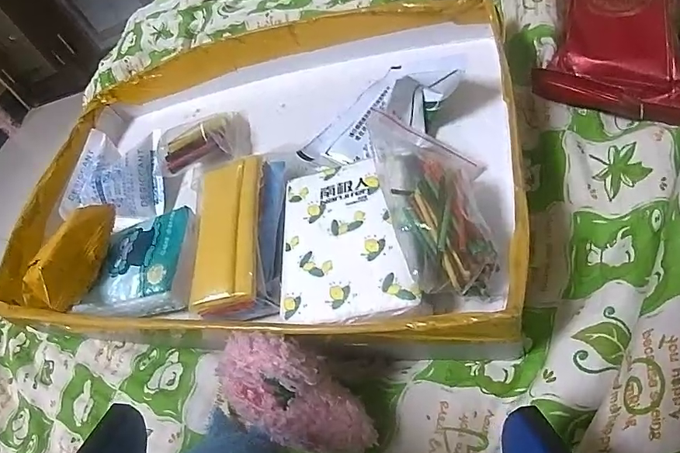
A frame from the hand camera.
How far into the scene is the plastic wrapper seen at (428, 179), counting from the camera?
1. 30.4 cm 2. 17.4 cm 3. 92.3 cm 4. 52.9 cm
2
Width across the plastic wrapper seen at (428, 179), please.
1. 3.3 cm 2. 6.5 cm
1
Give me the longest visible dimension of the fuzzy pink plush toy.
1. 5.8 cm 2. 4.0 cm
1
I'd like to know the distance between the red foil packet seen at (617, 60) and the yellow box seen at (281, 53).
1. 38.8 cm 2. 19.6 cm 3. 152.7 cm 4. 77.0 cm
2
